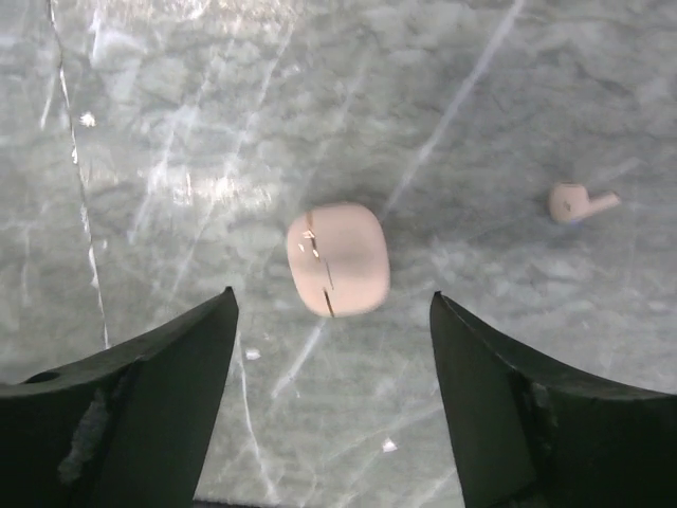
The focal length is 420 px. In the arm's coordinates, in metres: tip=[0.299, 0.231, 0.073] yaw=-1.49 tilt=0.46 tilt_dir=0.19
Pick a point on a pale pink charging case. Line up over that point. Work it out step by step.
Pale pink charging case: pixel (336, 259)
Spot straight below the gripper: (339, 259)
Offset right in the image ≈ -0.001 m
Offset up in the image ≈ -0.001 m
Image right, in the arm's axes = (cos(yaw), sin(yaw)) = (cos(-1.49), sin(-1.49)) = (0.081, -0.997)
Image up, in the arm's axes = (-sin(yaw), cos(yaw)) = (0.997, 0.081)
Move = offset right · image right + offset up · image up = -0.001 · (0.081, -0.997) + (-0.001) · (0.997, 0.081) = (-0.001, 0.001) m
Goal = tip + move = (0.299, 0.231) + (-0.001, 0.001) = (0.298, 0.232) m
Length of the move = √((-0.001)² + 0.001²) = 0.001 m
Lined up already (within 0.02 m)? 0.001 < 0.02, so yes
